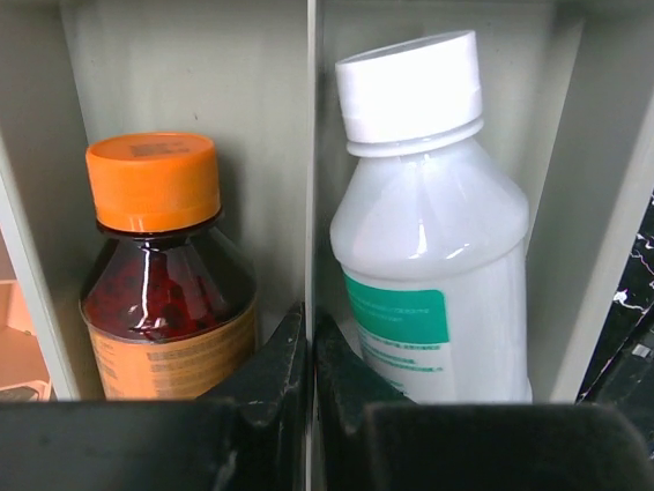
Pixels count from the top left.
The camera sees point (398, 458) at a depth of 1.2 inches.
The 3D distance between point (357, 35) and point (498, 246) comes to 2.6 inches.
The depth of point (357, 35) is 4.7 inches.
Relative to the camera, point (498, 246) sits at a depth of 4.5 inches.
